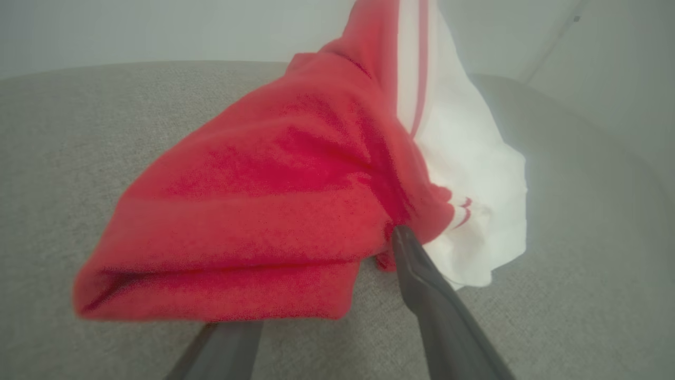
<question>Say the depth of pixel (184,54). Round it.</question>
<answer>38 centimetres</answer>
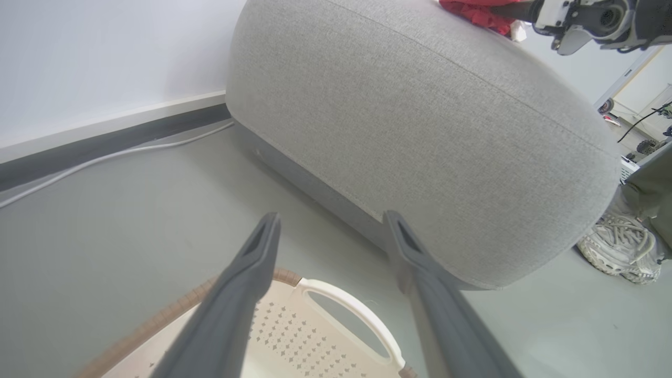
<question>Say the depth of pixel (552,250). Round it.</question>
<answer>29 centimetres</answer>
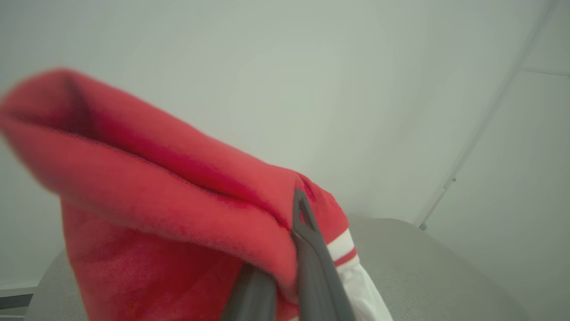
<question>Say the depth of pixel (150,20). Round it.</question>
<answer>37 centimetres</answer>
